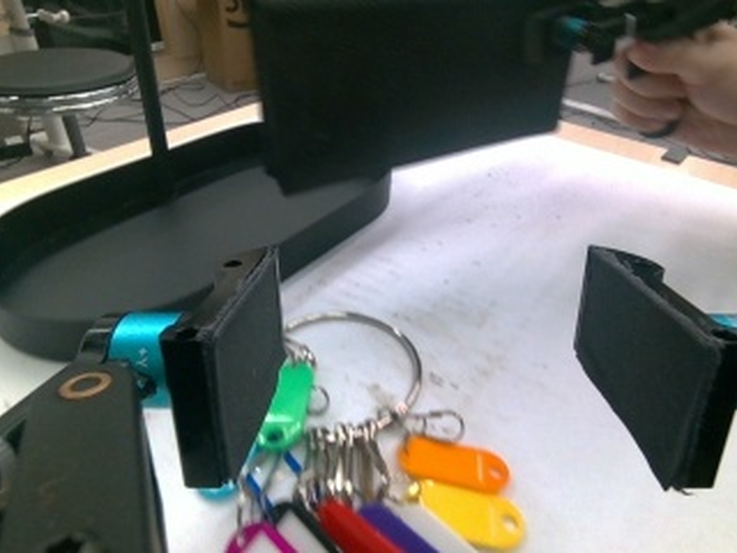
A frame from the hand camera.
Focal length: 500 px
(1) Quick sanity check: the spot at pixel 33,252 more than 10cm out from the camera?
Solution: Yes.
(2) Depth of the wallet seen at 406,79 from the viewer?
Solution: 25.2cm.
(3) Determine whether the spot at pixel 468,33 or the spot at pixel 125,397 is closer to the camera.
Solution: The spot at pixel 125,397.
(4) Of the spot at pixel 337,70 and the spot at pixel 487,250, which lies nearer to the camera?
Solution: The spot at pixel 337,70.
(5) Is the spot at pixel 590,238 out past 58cm from the camera?
Solution: No.
(6) What is the distance between the spot at pixel 125,397 and the wallet seen at 406,79, measured point to point?
Solution: 22.5cm.
(7) Range to the spot at pixel 484,81?
Solution: 27.4cm.
